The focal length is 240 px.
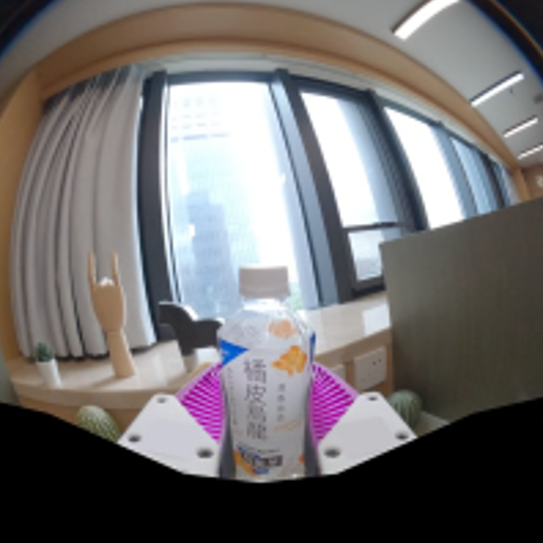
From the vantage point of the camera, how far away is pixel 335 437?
7.1 cm

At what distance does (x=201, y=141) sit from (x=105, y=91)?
607 mm

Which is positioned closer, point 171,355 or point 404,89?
point 171,355

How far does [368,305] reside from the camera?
2.674 feet

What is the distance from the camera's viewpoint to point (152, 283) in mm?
817

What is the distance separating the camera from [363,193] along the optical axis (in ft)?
4.041

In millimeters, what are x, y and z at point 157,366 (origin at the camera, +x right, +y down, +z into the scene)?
(-270, 229, 497)

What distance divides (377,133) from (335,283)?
1.109 m

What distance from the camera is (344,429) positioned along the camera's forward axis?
75mm

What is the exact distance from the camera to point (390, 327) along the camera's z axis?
19.29 inches

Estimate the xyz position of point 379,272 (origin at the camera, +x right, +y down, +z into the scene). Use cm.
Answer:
(56.3, 0.9, 115.9)

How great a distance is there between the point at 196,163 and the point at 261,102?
0.595 m

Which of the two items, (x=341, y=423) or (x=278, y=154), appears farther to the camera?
(x=278, y=154)

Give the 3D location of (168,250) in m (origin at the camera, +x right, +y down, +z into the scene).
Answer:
(-0.406, -0.080, 0.889)

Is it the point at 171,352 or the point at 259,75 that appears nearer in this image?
the point at 171,352

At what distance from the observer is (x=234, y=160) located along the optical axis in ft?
3.575

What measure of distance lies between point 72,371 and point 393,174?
1.791 meters

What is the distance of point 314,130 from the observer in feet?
3.571

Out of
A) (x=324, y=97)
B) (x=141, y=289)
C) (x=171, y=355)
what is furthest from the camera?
(x=324, y=97)

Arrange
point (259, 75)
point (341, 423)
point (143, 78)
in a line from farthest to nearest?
point (259, 75) > point (143, 78) > point (341, 423)

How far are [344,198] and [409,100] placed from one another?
1282 millimetres

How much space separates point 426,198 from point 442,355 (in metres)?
1.521

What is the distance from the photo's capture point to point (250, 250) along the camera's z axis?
108.2 centimetres
